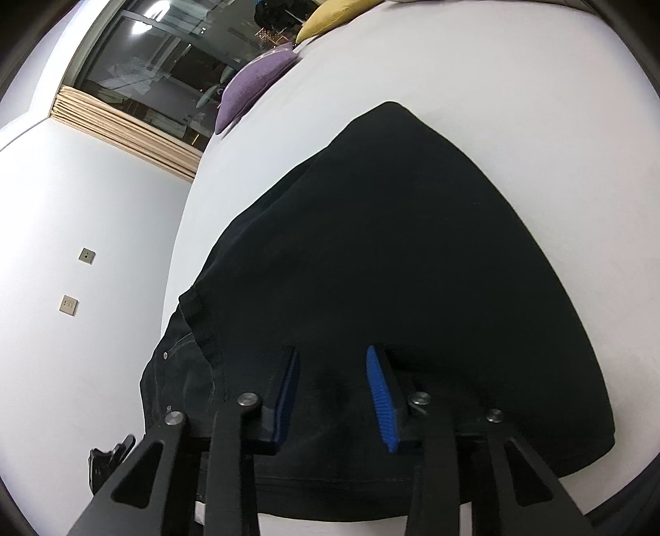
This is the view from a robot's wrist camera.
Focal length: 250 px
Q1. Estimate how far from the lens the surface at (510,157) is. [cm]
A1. ~10.6 cm.

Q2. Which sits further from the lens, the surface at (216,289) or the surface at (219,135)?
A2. The surface at (219,135).

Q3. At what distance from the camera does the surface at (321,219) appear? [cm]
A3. ~16.7 cm.

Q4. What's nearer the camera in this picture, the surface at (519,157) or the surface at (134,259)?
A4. The surface at (519,157).

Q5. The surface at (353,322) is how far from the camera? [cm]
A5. ~13.8 cm.

